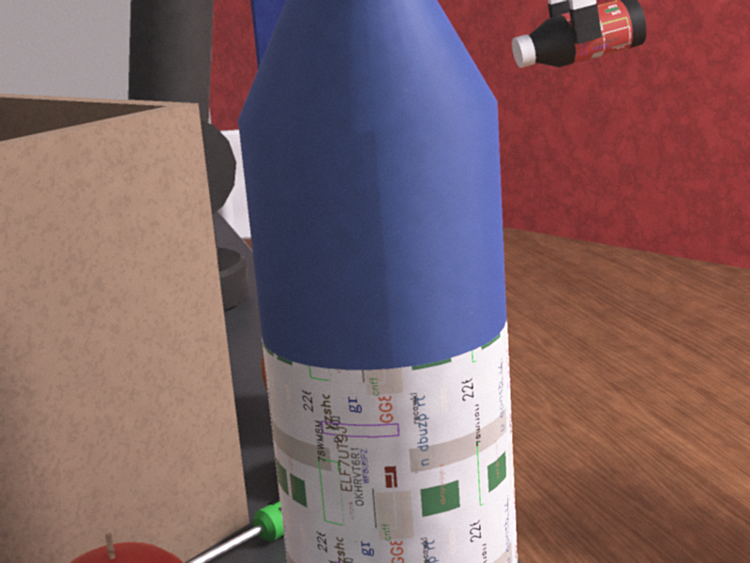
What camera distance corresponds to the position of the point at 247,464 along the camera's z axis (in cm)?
65.3

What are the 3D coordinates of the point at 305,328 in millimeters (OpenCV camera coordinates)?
(-23, 15, 366)

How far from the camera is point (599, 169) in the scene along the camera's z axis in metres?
4.159

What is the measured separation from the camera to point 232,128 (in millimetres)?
5777

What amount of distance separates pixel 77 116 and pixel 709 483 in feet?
6.921

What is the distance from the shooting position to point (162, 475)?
53.5 centimetres

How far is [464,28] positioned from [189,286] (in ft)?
13.388

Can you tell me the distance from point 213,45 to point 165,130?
17.652 feet

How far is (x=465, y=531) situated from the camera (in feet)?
1.267

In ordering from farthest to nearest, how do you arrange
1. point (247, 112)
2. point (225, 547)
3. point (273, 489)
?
1. point (273, 489)
2. point (225, 547)
3. point (247, 112)

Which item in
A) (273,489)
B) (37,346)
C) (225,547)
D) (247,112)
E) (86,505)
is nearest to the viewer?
(247,112)

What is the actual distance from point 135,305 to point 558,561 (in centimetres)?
180.3

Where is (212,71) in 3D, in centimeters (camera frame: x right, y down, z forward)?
(-84.1, -108.3, 578.1)

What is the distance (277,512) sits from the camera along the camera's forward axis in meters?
0.562

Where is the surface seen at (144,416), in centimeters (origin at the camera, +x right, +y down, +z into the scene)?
(-10.7, 6.3, 52.1)

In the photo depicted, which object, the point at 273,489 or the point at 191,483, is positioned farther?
the point at 273,489

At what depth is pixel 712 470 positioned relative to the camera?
2471mm

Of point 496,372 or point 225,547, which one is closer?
point 496,372

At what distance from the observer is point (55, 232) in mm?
470

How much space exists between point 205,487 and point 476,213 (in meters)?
0.260

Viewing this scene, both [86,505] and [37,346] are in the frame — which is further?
[86,505]

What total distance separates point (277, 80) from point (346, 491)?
13.8cm

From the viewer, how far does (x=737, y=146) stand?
3.726 m
